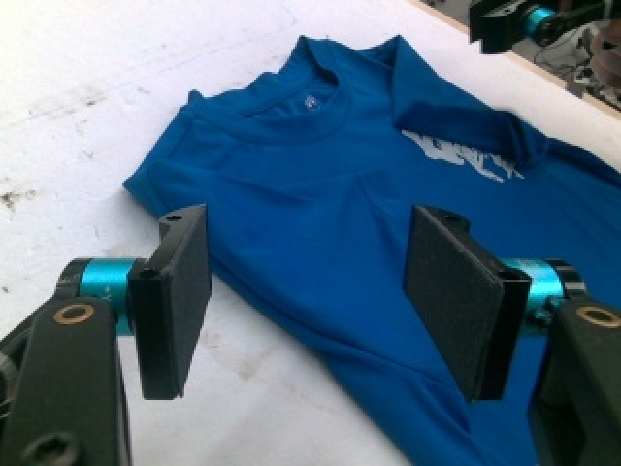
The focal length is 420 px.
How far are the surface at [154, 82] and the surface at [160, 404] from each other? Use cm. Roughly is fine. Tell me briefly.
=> The surface at [154, 82] and the surface at [160, 404] sit about 19 centimeters from each other.
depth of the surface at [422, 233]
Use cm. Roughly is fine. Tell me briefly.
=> From the lens, the surface at [422, 233] is about 10 centimeters away.
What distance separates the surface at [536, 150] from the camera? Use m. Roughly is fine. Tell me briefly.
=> The depth of the surface at [536, 150] is 0.33 meters.
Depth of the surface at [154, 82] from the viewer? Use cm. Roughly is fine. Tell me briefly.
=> Along the camera's viewing axis, the surface at [154, 82] is 24 centimeters out.
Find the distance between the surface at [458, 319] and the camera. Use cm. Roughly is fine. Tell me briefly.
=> In this image, the depth of the surface at [458, 319] is roughly 9 centimeters.
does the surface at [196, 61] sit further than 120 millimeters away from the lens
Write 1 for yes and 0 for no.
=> 1
